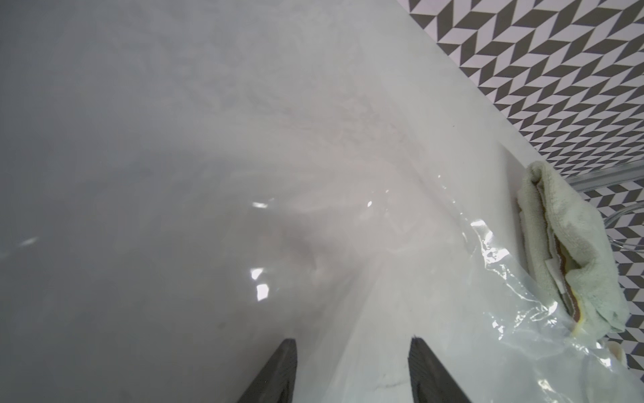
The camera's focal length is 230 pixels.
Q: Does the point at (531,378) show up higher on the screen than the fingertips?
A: no
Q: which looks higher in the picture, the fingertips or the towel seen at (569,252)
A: the towel seen at (569,252)
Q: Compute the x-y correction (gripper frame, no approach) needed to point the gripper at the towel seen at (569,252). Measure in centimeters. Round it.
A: 26 centimeters to the right and 7 centimeters down
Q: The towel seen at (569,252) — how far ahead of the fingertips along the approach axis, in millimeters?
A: 137 millimeters
